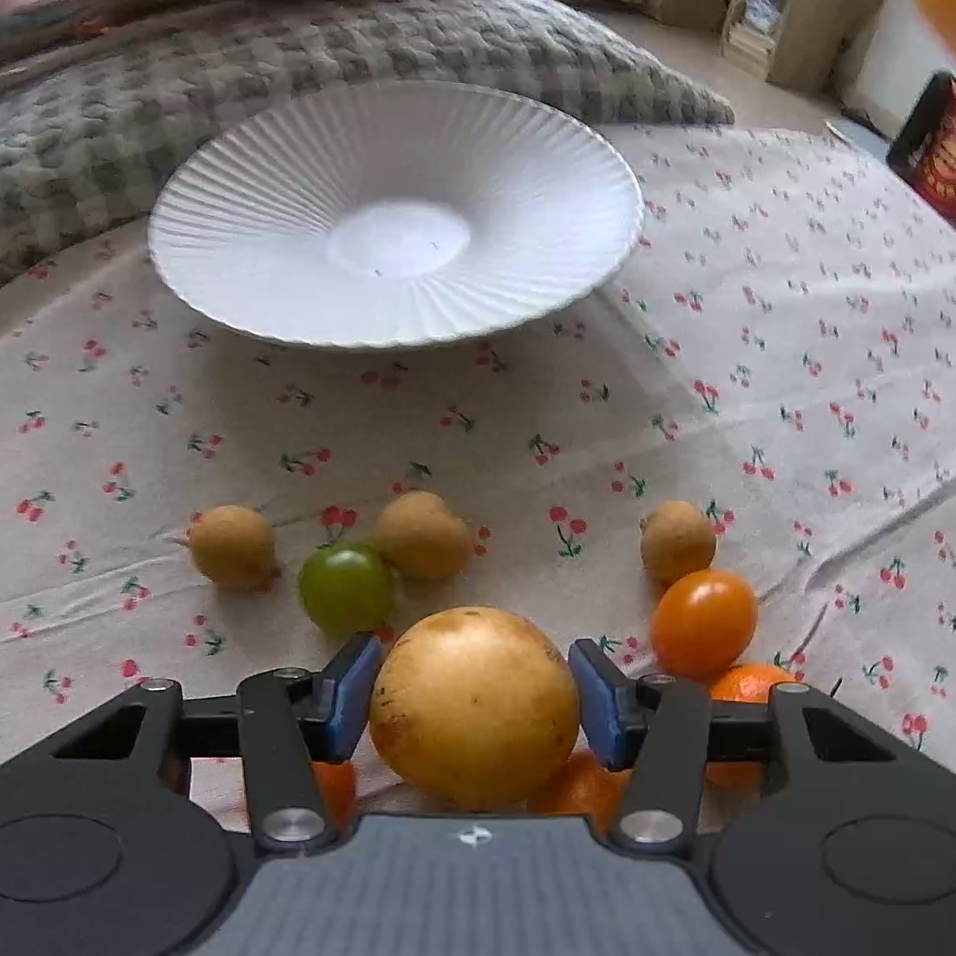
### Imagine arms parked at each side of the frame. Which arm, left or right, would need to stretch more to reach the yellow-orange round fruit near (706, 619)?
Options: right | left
left

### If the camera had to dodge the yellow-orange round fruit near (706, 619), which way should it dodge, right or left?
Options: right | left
left

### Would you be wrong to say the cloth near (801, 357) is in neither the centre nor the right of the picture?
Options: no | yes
yes

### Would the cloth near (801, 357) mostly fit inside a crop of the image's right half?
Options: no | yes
yes

